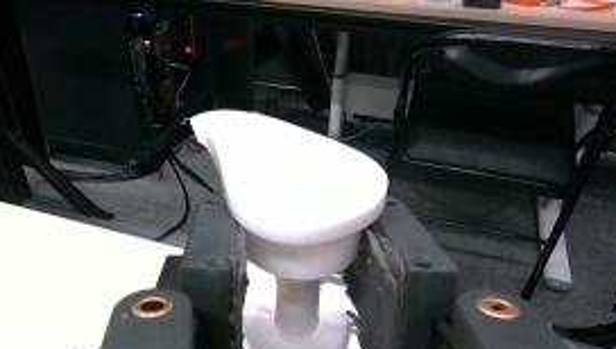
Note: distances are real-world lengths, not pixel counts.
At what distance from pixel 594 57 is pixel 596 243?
3.084ft

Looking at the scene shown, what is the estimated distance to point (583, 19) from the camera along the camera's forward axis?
3.326ft

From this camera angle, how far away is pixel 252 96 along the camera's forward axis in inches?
82.09

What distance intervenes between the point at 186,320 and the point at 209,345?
14 mm

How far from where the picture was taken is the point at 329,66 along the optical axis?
2.084 m

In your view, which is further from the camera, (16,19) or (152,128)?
(152,128)

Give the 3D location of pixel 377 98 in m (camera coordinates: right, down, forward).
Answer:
(0.226, -0.252, 1.698)

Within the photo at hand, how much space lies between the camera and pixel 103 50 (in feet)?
5.117

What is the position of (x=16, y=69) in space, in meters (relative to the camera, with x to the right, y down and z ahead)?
(-0.916, -0.334, 1.474)

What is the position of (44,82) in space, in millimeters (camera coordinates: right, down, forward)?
(-911, -319, 1626)

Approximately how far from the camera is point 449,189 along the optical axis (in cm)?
182.4

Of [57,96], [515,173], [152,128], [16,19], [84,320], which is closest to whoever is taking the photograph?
[84,320]

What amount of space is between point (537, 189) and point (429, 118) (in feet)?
0.995

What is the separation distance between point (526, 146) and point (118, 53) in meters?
1.225

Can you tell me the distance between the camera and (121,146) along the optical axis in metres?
1.762

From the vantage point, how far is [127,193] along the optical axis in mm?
1716

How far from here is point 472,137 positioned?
1.256 metres

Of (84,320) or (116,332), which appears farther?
(84,320)

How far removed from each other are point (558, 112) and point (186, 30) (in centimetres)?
138.2

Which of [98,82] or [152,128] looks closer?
[98,82]

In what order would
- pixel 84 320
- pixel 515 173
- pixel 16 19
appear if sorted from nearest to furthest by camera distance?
pixel 84 320 → pixel 515 173 → pixel 16 19

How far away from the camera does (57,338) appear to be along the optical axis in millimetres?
451

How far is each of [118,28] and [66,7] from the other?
168mm
